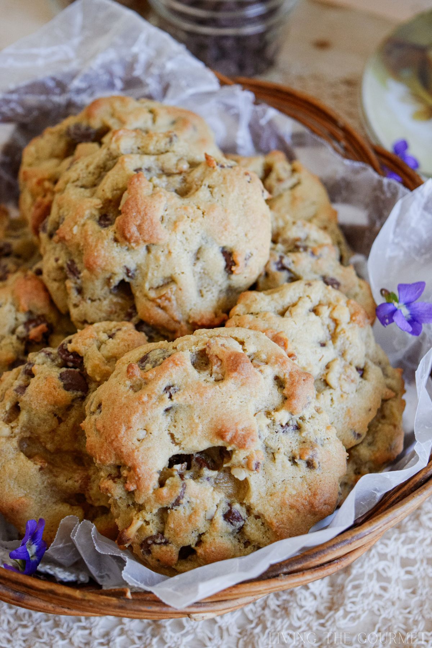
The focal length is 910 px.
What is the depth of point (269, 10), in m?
0.466
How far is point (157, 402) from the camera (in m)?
0.267
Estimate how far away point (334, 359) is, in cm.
29.8
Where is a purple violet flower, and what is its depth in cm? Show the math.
Pixel: (404, 157)
Edge pixels: (396, 179), (405, 139)
Apparent size = sqrt((405 - 396)^2 + (179 - 139)^2) = 41 px
Real size: about 1.8 cm
Distance = focal length * real size / apparent size = 910 * 1.8 / 41 = 40.0 cm
